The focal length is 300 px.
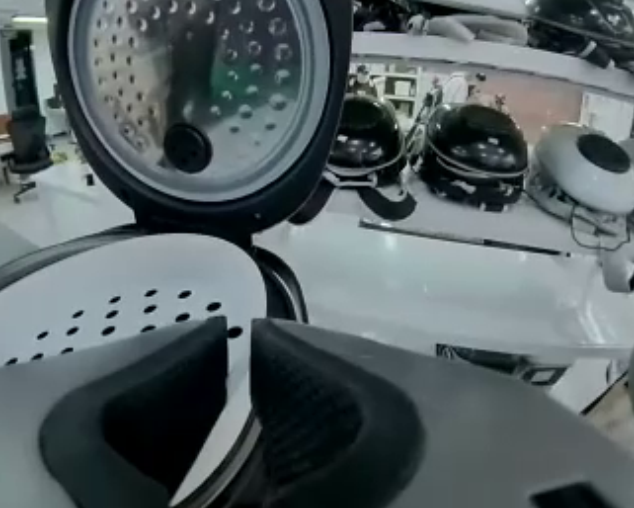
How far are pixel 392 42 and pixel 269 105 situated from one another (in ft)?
1.90

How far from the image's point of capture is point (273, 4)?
0.15m

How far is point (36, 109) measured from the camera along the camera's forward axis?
2277 millimetres

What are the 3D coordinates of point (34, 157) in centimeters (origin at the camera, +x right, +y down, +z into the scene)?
(-333.1, -98.2, 240.8)

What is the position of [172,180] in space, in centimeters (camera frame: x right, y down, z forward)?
(-12.9, -6.3, 24.2)

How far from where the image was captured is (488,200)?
803 mm

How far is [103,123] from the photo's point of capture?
0.693 ft

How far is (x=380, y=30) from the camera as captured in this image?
606 mm

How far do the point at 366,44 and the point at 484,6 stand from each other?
0.29m

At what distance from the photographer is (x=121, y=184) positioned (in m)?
0.24

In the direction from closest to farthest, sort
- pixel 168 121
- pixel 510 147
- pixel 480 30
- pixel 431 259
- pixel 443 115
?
pixel 168 121 < pixel 480 30 < pixel 510 147 < pixel 443 115 < pixel 431 259

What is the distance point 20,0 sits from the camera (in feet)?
6.09

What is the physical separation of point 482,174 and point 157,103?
80.5 centimetres

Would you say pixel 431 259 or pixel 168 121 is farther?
pixel 431 259

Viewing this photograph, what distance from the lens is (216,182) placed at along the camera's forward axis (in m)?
0.24

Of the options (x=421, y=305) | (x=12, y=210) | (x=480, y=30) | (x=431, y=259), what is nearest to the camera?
(x=480, y=30)

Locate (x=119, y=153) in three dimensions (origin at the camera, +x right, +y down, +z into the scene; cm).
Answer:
(-18.4, -8.8, 22.7)

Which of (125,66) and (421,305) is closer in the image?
(125,66)

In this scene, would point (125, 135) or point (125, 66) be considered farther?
point (125, 135)

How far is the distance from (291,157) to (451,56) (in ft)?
2.00

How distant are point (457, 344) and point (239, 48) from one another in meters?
1.07

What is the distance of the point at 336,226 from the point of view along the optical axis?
4.990 feet

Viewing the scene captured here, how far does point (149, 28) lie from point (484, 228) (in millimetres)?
880
